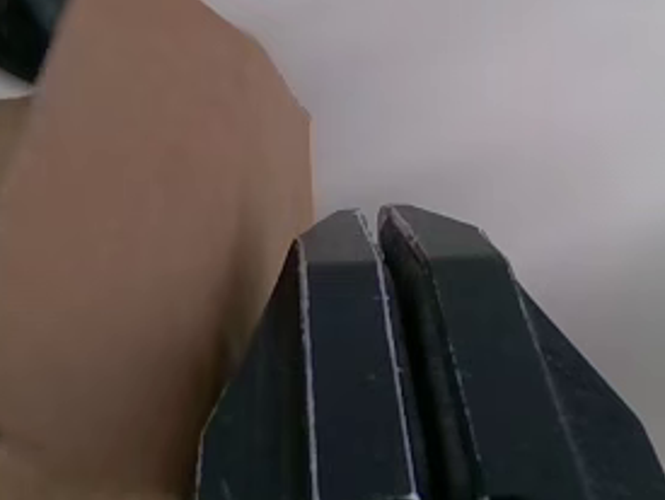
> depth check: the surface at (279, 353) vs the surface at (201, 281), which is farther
the surface at (201, 281)
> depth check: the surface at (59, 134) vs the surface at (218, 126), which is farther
the surface at (218, 126)
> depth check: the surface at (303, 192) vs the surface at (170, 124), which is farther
the surface at (303, 192)
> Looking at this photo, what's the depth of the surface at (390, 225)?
9 cm
